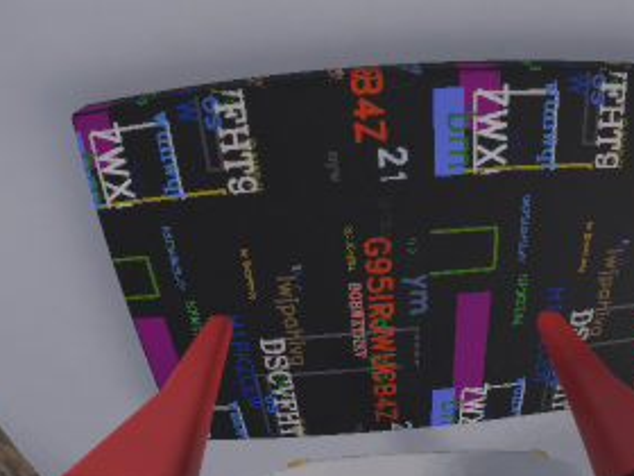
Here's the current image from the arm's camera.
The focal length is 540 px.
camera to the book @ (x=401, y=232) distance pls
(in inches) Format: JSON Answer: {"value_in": 7.0}
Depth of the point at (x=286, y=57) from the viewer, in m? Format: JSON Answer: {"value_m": 0.164}
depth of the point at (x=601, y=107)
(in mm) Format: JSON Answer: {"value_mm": 153}
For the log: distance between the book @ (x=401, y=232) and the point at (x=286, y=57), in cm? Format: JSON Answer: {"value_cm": 6.8}
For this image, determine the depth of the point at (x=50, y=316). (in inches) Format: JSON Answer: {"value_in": 8.4}
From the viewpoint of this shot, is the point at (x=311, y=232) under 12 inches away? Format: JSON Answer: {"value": true}
